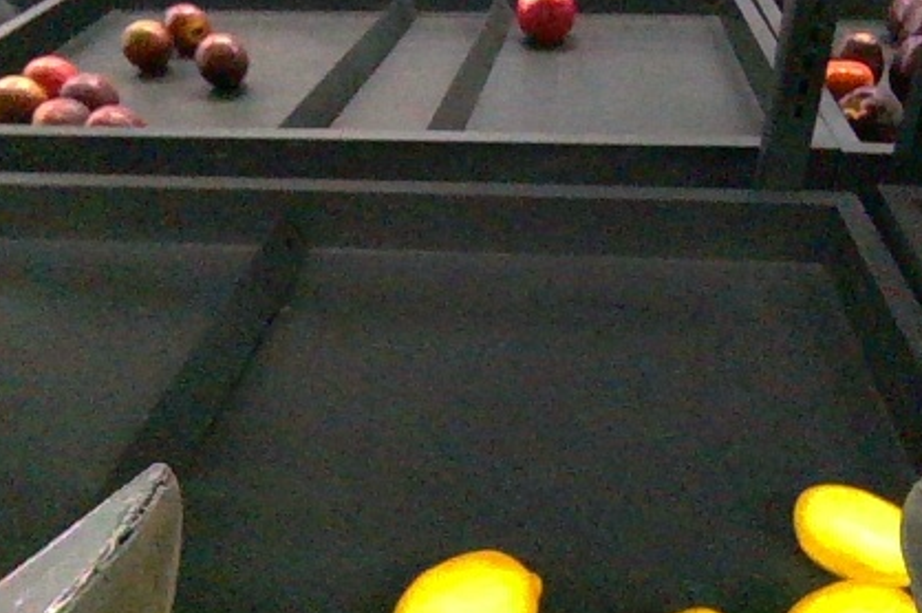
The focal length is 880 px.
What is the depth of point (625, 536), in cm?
60.7
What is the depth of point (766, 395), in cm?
73.1
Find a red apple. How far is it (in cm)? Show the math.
Location: (545, 9)
Edges: (517, 14), (576, 14)
Size in pixels = 576 - 517 = 59 px
Real size: about 10.1 cm
Depth = focal length * real size / size in pixels = 880 * 10.1 / 59 = 150.6 cm
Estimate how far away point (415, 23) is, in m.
1.632
